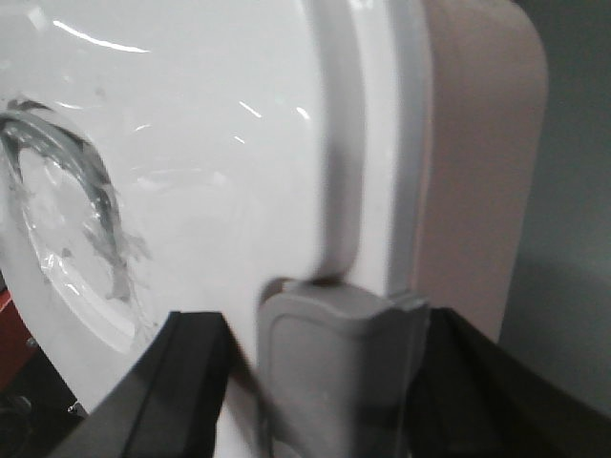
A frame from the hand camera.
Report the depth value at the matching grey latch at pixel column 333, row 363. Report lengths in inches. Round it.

3 in

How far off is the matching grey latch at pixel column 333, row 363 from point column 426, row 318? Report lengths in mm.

21 mm

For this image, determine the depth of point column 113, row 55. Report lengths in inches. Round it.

5 in

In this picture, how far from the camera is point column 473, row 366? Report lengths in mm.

88 mm

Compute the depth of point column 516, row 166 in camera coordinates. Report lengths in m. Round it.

0.11 m

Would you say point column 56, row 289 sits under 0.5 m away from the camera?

yep

